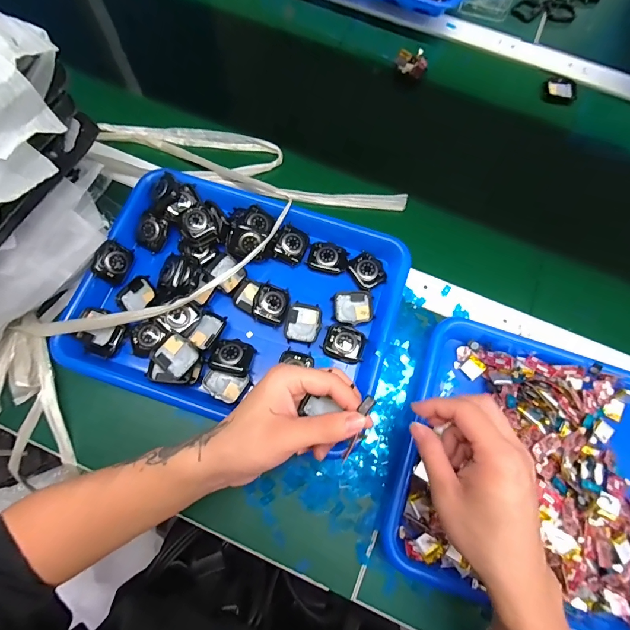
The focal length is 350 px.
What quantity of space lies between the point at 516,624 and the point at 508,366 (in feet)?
0.697

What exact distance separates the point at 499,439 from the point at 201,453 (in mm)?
211

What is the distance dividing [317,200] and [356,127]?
0.201m

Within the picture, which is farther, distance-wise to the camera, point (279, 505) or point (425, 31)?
point (425, 31)

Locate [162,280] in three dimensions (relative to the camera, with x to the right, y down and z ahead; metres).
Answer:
(-0.168, -0.038, 0.389)

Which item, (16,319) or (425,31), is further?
(425,31)

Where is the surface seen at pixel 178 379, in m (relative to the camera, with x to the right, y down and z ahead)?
(-0.138, 0.066, 0.360)

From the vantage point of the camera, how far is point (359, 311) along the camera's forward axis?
1.315 feet

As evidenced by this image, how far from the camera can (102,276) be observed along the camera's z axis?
1.275 ft

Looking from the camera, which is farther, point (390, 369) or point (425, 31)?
point (425, 31)

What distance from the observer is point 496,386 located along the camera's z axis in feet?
1.210

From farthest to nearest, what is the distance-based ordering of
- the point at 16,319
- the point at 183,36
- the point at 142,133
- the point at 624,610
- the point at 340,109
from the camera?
the point at 183,36, the point at 340,109, the point at 142,133, the point at 16,319, the point at 624,610

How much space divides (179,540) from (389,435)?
11.30 inches

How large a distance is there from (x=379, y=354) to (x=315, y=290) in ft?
0.344

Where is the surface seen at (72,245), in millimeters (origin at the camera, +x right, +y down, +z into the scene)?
(-245, -70, 358)

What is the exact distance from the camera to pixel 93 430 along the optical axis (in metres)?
0.390

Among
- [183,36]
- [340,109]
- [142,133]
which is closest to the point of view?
[142,133]

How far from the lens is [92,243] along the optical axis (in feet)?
1.224

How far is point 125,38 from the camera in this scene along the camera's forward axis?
2.824ft

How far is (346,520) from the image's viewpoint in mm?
348

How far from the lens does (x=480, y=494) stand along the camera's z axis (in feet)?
0.784

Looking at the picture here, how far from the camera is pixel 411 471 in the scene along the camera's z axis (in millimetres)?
337

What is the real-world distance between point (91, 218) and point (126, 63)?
2.627 ft
